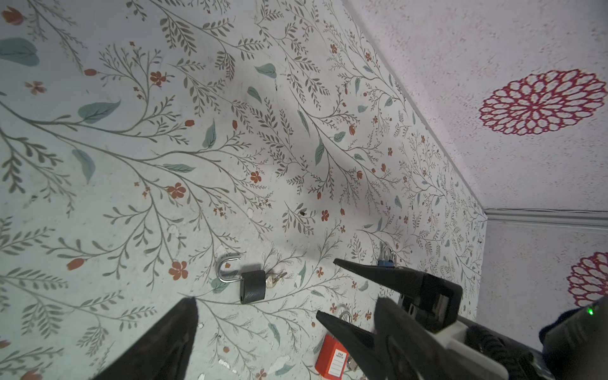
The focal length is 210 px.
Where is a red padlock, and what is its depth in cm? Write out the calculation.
Pixel: (330, 364)
Edges: (319, 353), (346, 362)
Size in the image = √((346 − 319)² + (362 − 353)²) = 28 px
Actual size ≈ 4.3 cm
Depth = focal length × actual size ÷ size in the image = 210 × 4.3 ÷ 28 = 32.2 cm
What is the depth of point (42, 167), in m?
0.167
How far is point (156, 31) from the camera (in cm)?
21.3
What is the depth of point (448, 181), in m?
0.584
